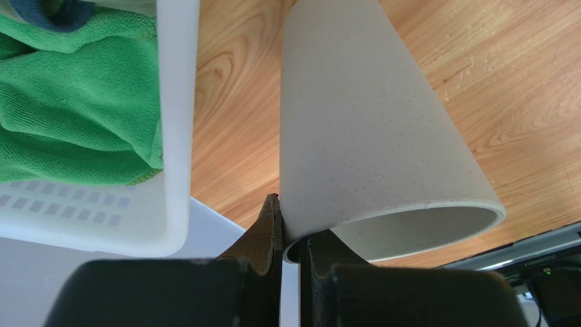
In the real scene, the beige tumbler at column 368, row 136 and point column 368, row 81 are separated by 1.1 inches, point to point.
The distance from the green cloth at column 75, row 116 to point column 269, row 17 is 5.7 inches.
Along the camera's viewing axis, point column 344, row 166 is 3.8 inches out.
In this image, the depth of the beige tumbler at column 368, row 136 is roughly 3.9 inches.
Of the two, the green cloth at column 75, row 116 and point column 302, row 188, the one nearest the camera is point column 302, row 188.
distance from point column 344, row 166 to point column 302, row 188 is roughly 0.7 inches
